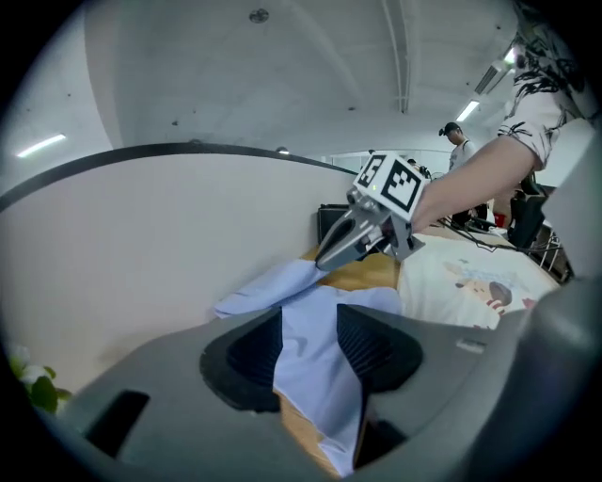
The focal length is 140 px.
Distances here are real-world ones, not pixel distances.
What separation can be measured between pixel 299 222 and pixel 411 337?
312 mm

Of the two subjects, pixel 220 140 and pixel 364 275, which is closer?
pixel 364 275

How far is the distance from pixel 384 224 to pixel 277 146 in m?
6.042

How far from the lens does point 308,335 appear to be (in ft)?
0.529

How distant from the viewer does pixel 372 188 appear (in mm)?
160

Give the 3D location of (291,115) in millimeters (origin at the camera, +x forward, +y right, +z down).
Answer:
(3555, -469, -3790)

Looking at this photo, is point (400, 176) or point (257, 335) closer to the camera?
point (257, 335)

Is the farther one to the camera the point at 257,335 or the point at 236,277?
the point at 236,277

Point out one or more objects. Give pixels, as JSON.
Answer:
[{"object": "cloth", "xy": [320, 377]}]

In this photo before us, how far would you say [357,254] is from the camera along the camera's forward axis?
0.196 m

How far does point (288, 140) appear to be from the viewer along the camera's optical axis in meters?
4.661

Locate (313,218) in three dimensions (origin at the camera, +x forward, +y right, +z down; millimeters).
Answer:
(395, 21, -55)

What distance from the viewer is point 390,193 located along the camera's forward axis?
0.151m

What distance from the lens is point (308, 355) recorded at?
0.135 meters

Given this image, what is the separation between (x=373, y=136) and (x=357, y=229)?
5.436m

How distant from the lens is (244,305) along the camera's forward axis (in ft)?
0.621

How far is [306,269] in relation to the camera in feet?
0.737

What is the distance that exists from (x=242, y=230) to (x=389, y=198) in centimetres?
21.3
